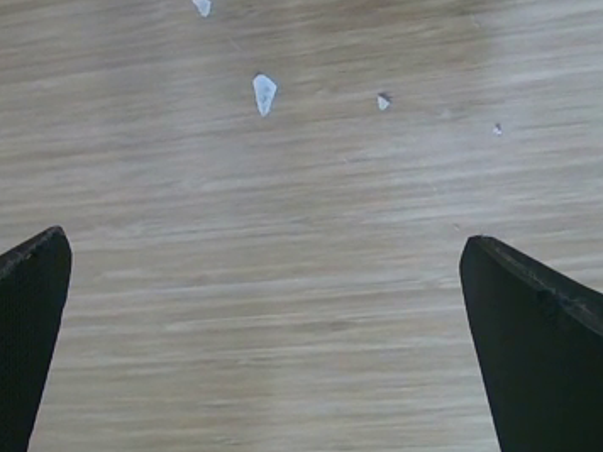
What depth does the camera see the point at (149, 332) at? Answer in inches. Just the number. 12.4
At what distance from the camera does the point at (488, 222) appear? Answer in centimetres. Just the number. 27.2
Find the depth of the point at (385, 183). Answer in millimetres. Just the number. 270
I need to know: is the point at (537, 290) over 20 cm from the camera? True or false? False
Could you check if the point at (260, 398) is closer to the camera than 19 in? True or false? True
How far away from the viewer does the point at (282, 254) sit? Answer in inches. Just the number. 11.4
